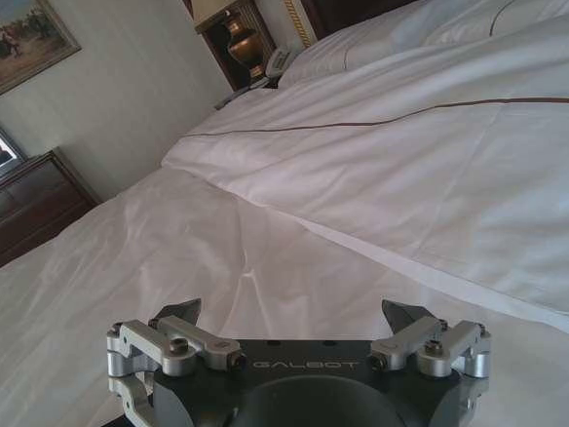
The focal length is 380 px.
[request] Give me the range from the camera to the spot at [212, 69].
1) 2276 mm 2) 3427 mm
[reply] 2) 3427 mm
[request] Give me the range from the camera to the spot at [77, 318].
1) 1320 mm 2) 679 mm 3) 349 mm
[reply] 2) 679 mm
[request] Give me the range from the camera to the spot at [239, 0].
1) 2963 mm 2) 2091 mm
[reply] 2) 2091 mm
[request] Give me the range from the camera to the spot at [311, 54].
1) 1572 mm 2) 926 mm
[reply] 1) 1572 mm
[request] Give me the range from the camera to the spot at [305, 142].
1) 316 mm 2) 641 mm 3) 155 mm
[reply] 2) 641 mm
[request] Give me the range from the camera to the spot at [466, 202].
1) 2507 mm 2) 341 mm 3) 663 mm 4) 1289 mm
[reply] 2) 341 mm
[request] dist the spot at [466, 202] to the spot at [212, 69]?
1) 11667 mm 2) 6333 mm 3) 3438 mm
[reply] 3) 3438 mm
